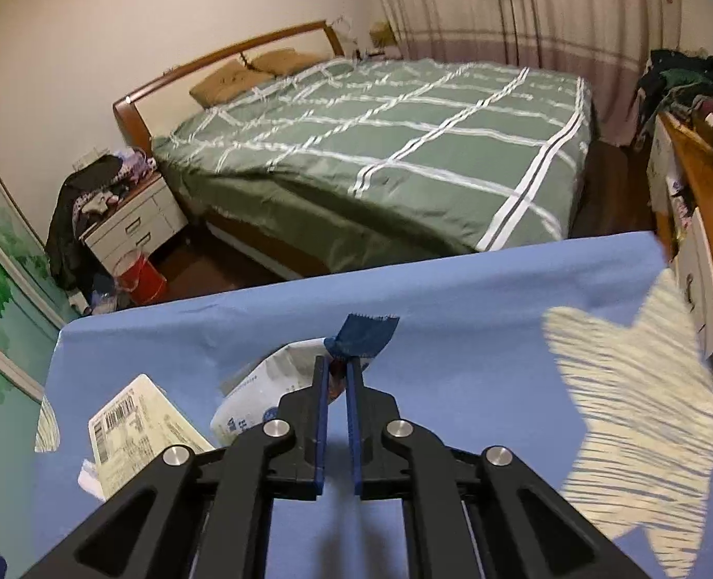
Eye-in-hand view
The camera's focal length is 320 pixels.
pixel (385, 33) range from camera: 94 in.
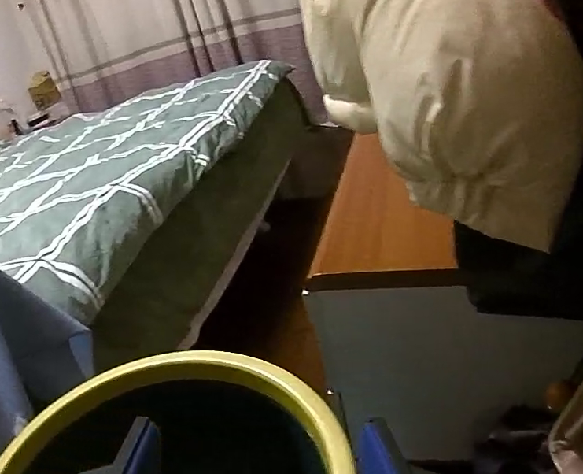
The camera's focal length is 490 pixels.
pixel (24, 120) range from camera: 123 in.
